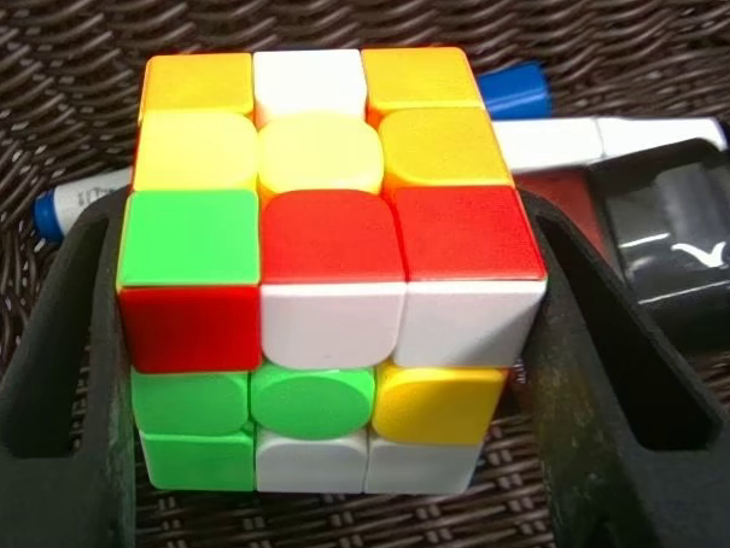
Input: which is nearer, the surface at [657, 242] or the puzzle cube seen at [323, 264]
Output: the puzzle cube seen at [323, 264]
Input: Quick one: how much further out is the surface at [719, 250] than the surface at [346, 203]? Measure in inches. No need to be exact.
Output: approximately 2 inches
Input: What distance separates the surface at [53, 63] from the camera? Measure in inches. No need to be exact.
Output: approximately 7 inches
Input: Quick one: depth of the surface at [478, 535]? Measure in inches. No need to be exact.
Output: approximately 8 inches
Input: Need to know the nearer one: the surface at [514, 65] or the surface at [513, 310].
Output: the surface at [513, 310]
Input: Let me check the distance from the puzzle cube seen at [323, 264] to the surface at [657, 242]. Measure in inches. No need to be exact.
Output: approximately 4 inches
